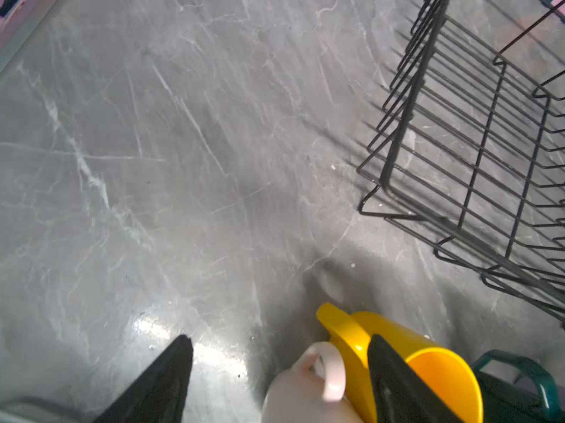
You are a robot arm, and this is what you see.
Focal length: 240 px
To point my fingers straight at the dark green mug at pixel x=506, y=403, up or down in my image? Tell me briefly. In the picture, down.
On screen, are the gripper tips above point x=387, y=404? Yes.
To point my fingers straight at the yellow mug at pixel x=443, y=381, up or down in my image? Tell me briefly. In the picture, down.
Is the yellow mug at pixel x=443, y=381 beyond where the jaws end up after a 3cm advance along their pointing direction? Yes
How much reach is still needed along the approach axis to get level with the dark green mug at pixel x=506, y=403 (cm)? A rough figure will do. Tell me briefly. 5cm forward.
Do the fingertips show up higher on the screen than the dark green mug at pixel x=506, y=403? Yes.
